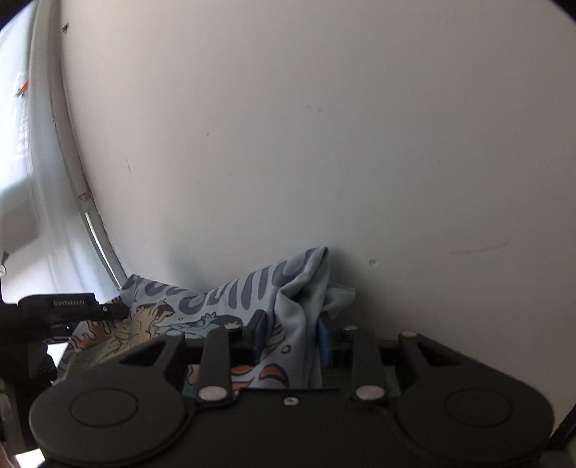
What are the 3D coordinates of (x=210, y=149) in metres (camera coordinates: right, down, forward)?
(-0.065, -0.078, 0.192)

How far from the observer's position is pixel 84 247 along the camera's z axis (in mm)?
408

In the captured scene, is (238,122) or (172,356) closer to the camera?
(172,356)

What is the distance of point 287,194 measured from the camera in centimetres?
17.3

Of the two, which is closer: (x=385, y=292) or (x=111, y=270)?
(x=385, y=292)

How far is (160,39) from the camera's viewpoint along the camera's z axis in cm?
16.0

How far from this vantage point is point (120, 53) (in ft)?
0.637

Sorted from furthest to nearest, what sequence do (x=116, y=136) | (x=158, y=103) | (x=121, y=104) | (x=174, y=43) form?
(x=116, y=136), (x=121, y=104), (x=158, y=103), (x=174, y=43)

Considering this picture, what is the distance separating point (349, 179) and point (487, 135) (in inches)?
3.14

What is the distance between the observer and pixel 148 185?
27.0 cm

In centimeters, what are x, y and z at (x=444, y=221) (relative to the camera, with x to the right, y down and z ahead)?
(7.9, -1.5, 12.5)

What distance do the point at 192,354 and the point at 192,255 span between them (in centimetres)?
20.9

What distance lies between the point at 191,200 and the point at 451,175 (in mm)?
213

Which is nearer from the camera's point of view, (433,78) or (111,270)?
(433,78)

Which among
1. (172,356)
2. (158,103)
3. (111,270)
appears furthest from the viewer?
(111,270)

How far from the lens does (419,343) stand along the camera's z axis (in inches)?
3.21

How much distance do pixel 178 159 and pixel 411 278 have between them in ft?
0.703

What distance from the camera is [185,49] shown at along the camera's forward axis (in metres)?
0.154

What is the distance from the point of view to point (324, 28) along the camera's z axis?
0.105 metres

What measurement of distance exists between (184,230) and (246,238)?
3.65 inches

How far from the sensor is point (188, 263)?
0.296 metres

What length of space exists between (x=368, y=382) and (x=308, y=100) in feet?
0.453

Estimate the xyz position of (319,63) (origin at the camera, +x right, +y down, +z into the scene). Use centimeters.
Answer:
(1.4, -10.0, 11.8)
